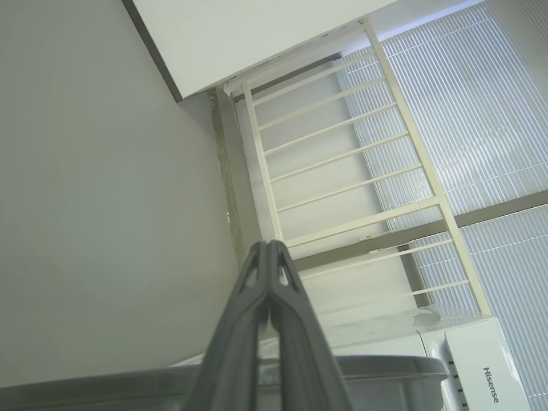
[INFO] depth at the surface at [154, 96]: 44.8 in
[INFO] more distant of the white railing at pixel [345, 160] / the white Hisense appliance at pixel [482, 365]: The white railing
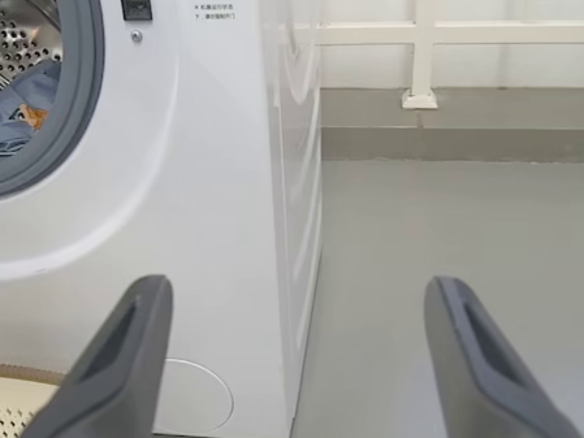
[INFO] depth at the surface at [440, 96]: 50.4 in
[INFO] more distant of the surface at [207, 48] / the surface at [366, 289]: The surface at [366, 289]
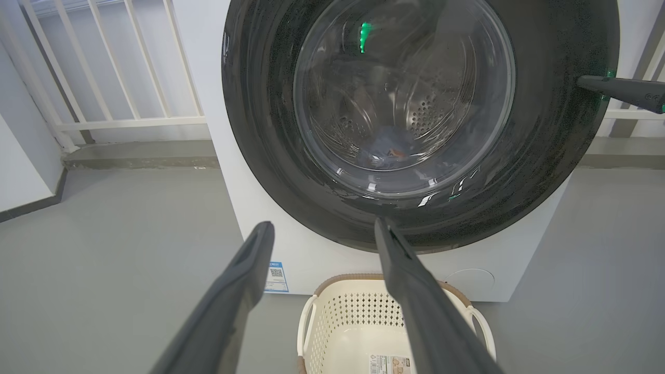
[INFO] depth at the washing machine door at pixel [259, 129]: 14.3 in
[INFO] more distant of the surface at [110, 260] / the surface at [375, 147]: The surface at [110, 260]
